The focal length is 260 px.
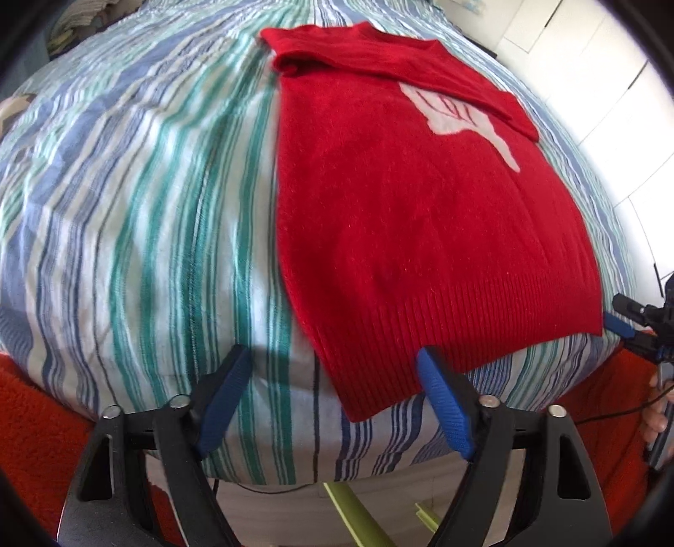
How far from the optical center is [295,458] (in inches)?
4.53

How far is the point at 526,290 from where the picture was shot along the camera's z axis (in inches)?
5.19

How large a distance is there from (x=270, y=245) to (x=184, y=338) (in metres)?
0.059

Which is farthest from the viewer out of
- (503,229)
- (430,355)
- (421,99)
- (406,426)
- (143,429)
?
(421,99)

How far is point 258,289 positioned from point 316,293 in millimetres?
25

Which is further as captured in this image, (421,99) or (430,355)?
(421,99)

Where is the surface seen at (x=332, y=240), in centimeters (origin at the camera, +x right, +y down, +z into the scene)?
(0.0, -1.7, 11.7)

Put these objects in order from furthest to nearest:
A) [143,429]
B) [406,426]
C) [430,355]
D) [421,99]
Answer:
[421,99], [406,426], [430,355], [143,429]

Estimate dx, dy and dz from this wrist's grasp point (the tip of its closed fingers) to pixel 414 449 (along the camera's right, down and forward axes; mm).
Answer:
(52, 75, 3)

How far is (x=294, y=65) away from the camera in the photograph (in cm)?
18.0

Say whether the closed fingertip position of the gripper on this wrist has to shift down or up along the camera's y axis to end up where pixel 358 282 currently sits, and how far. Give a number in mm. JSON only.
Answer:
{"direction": "up", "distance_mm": 33}

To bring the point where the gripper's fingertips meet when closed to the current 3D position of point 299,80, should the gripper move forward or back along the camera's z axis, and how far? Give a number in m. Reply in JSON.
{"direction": "forward", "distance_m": 0.045}

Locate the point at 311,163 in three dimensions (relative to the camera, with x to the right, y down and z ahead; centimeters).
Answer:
(-1.1, -6.2, 13.0)

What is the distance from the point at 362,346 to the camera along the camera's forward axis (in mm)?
110

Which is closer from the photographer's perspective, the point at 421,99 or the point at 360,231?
the point at 360,231

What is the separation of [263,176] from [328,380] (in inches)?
4.22

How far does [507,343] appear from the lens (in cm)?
12.5

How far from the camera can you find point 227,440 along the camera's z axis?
0.103 m

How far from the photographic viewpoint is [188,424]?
6.6cm

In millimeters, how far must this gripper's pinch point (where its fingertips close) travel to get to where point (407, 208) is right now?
83

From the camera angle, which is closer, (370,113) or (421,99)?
(370,113)

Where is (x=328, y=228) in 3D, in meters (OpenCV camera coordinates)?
(-0.002, -0.023, 0.119)

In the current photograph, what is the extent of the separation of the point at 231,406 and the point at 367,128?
17.5 centimetres

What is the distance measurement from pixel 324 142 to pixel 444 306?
11.3cm

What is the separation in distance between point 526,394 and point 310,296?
178 millimetres

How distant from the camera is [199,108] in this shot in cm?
14.0

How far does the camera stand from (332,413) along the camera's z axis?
11.3cm
